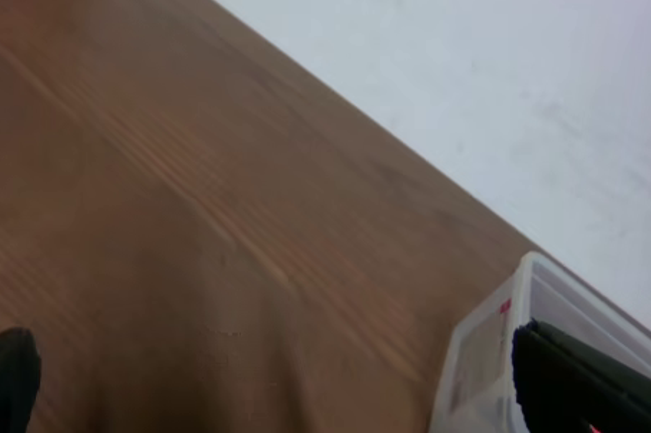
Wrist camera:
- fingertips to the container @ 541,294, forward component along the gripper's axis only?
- 21.6 centimetres
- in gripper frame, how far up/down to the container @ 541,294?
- down by 16.6 centimetres
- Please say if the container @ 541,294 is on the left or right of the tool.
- right
